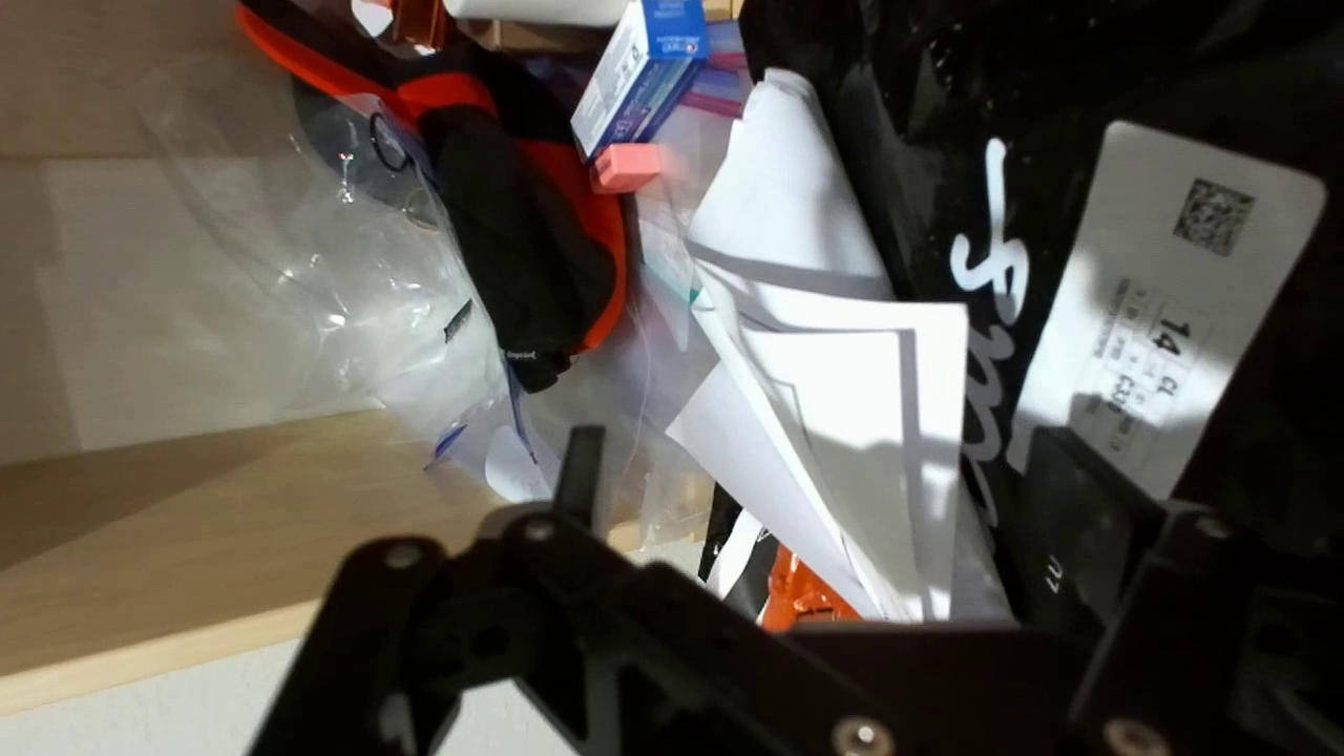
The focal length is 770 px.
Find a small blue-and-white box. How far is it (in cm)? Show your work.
Location: (637, 84)
Edges: (602, 57), (678, 102)
Apparent size = sqrt((678 - 602)**2 + (102 - 57)**2) = 88 px
Actual size ~ 4.1 cm
Distance = focal length * actual size / apparent size = 770 * 4.1 / 88 = 35.9 cm
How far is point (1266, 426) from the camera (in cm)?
15.6
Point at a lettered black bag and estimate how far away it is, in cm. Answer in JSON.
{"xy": [1050, 209], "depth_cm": 19.0}
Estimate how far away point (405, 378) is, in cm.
58.0
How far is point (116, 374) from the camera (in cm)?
51.1
